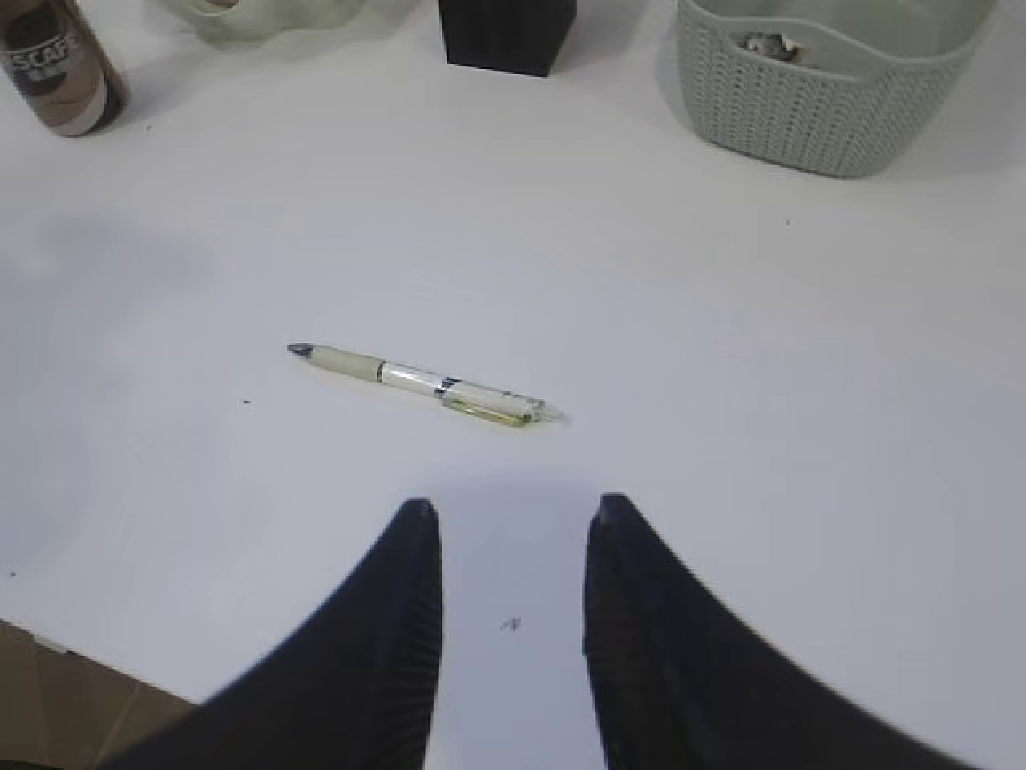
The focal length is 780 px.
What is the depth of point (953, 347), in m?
0.382
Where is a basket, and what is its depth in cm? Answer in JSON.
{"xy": [818, 98], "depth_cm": 39.7}
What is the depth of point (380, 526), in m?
0.358
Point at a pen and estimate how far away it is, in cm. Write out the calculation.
Pixel: (427, 379)
Edges: (289, 352), (553, 420)
Apparent size = √((553 - 289)² + (420 - 352)²) = 273 px
Physical size ≈ 14.5 cm
Depth = focal length × physical size / apparent size = 780 × 14.5 / 273 = 41.4 cm
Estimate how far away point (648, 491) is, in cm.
35.6
